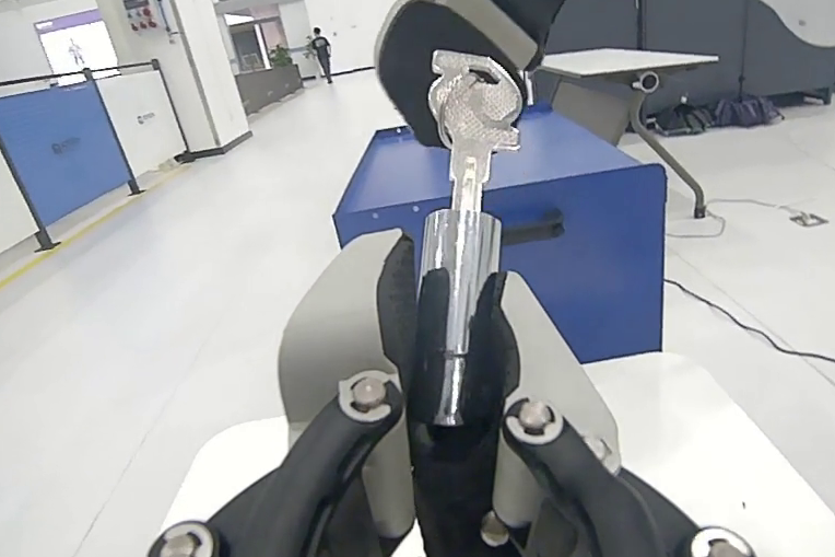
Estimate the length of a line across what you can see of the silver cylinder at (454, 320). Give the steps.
Real span ~ 4.8 cm
Edges: (444, 425), (465, 211)
Apparent span = sqrt((465 - 444)**2 + (425 - 211)**2) = 215 px
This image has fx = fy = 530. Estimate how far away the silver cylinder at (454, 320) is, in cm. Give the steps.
Depth = focal length * real span / apparent span = 530 * 4.8 / 215 = 11.8 cm
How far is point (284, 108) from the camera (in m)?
7.222
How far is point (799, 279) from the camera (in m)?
1.953
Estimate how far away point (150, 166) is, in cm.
518.9
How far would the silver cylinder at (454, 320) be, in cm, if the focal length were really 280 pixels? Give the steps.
Depth = focal length * real span / apparent span = 280 * 4.8 / 215 = 6.3 cm
